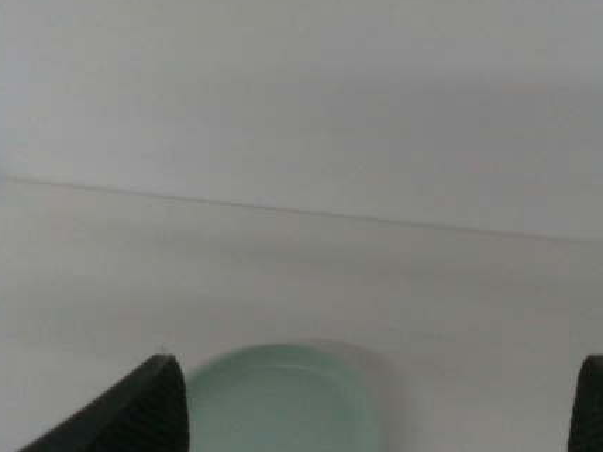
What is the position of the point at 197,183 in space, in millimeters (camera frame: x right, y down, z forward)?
(-117, -48, 735)

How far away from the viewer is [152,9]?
603 millimetres

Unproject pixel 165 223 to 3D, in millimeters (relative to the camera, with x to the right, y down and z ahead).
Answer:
(-150, -3, 719)

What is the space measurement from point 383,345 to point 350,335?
0.106 feet

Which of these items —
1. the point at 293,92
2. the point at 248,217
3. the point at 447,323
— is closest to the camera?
the point at 447,323

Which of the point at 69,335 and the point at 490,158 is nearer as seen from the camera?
the point at 490,158

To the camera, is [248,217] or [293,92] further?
[248,217]

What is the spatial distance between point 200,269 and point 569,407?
0.368 meters

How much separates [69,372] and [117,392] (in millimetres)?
527

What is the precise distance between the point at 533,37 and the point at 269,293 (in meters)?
0.325

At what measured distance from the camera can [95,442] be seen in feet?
0.282

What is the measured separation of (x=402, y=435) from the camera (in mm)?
487

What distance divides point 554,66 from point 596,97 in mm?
43

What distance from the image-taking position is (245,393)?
1.768 feet

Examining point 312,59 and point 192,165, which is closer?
point 312,59

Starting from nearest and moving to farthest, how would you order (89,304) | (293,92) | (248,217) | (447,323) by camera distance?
(447,323), (293,92), (89,304), (248,217)

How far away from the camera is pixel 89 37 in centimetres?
65.2

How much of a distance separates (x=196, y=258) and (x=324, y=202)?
14.6 cm

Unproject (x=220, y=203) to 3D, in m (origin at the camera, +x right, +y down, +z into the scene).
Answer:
(-0.092, -0.025, 0.731)

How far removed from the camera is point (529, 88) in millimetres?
516

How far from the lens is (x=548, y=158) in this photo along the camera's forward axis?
21.62 inches

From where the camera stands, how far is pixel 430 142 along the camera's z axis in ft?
1.913

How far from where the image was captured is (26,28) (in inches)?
26.66
